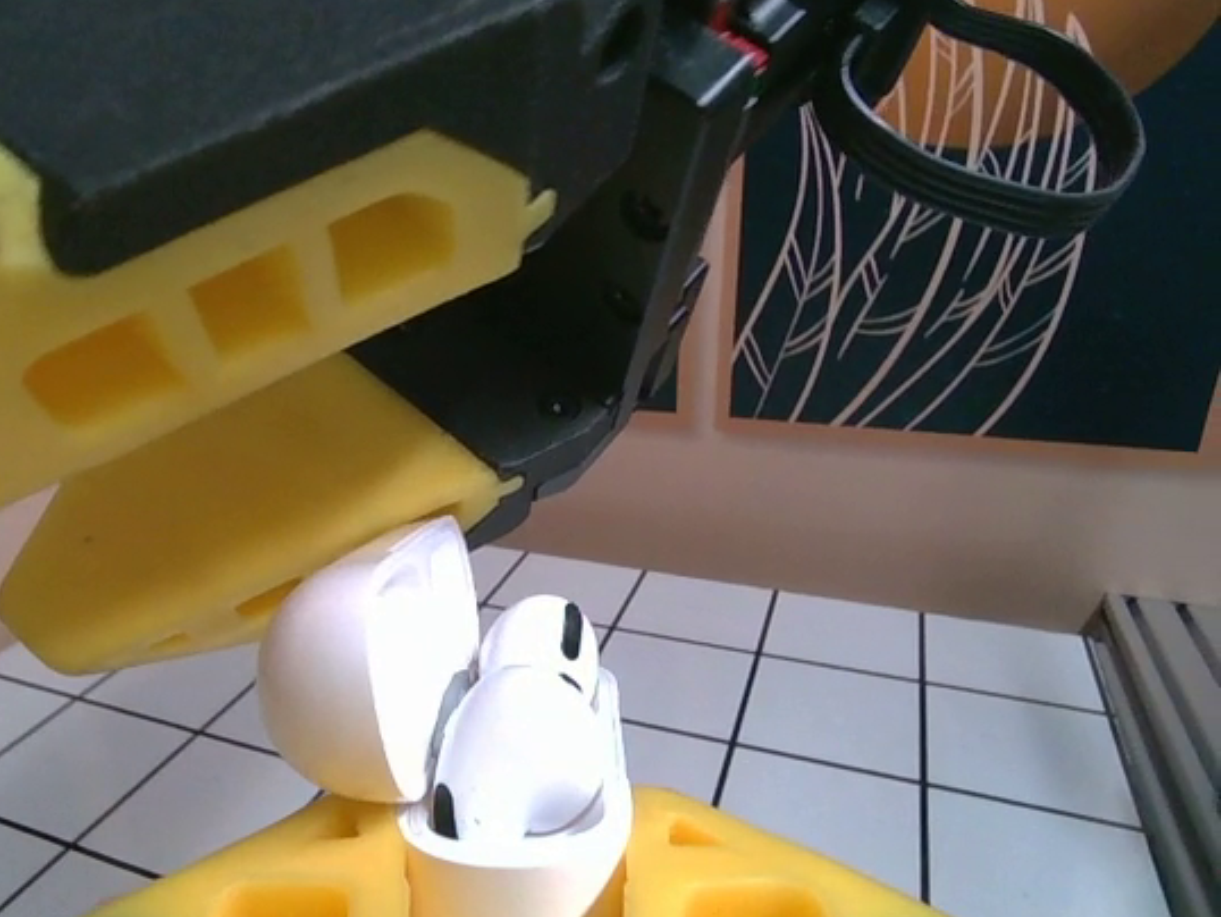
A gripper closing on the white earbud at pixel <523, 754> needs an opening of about 1.4 centimetres.
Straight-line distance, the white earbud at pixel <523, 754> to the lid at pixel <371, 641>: 1.7 centimetres.
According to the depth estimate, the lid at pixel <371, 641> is 7.3 centimetres from the camera.
